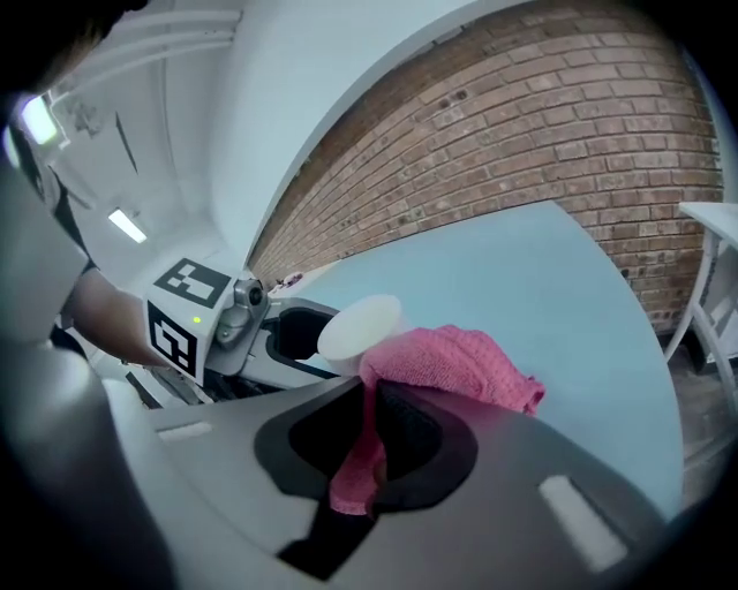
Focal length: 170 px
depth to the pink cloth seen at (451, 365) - 92mm
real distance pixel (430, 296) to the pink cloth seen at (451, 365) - 203mm
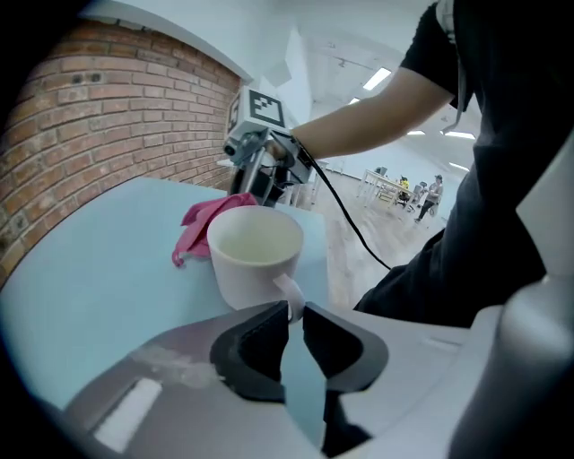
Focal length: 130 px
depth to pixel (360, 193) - 3329mm
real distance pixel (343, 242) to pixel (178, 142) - 1793mm
